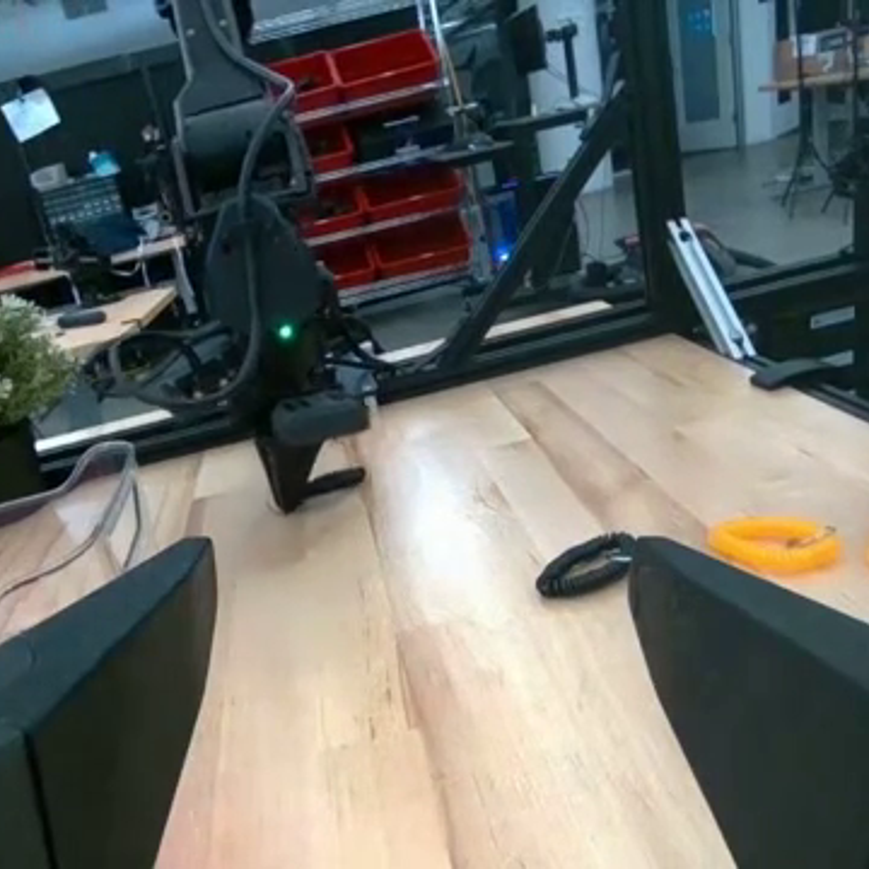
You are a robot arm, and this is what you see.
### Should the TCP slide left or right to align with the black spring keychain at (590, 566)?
Right.

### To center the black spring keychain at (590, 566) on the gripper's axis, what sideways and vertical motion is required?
4.5 inches right, then 6.1 inches down.

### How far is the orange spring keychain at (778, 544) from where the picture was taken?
Roughly 16.3 inches.

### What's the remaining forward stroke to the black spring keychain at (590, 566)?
Roughly 11.2 inches.

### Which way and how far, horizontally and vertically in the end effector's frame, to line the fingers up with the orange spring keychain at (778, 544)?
8.4 inches right, then 5.4 inches down.

